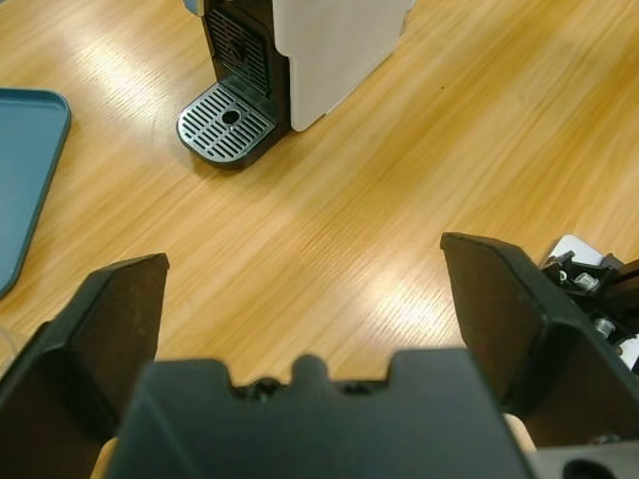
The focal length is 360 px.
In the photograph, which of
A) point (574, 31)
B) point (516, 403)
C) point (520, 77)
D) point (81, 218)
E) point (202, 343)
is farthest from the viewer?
point (574, 31)

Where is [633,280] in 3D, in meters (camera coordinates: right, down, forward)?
(0.235, 0.031, 0.281)

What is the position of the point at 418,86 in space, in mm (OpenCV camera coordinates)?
(112, -173, 448)

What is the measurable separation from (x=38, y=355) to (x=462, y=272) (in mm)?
107

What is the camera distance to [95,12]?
46.1 centimetres

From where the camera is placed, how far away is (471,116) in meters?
0.435

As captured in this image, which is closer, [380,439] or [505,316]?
[380,439]

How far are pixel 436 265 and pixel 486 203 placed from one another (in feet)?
0.296

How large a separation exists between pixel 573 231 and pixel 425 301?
17.4cm

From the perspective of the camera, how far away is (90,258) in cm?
33.3

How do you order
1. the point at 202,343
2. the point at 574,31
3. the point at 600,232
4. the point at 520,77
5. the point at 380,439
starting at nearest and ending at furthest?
the point at 380,439
the point at 202,343
the point at 600,232
the point at 520,77
the point at 574,31

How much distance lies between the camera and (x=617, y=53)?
0.496 metres

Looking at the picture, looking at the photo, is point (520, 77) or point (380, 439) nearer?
point (380, 439)

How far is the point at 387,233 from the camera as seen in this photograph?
14.46 inches

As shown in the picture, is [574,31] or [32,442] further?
[574,31]

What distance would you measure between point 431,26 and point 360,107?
0.159 metres

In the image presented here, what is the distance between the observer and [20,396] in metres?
0.060

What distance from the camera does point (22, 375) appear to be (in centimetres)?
6.1

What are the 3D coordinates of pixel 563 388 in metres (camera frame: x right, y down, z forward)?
(0.050, 0.030, 0.074)

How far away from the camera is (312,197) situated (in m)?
0.378

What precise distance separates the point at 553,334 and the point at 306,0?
28.5 cm

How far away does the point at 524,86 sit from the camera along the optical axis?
45.9 centimetres

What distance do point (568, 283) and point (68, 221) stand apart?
0.468 m
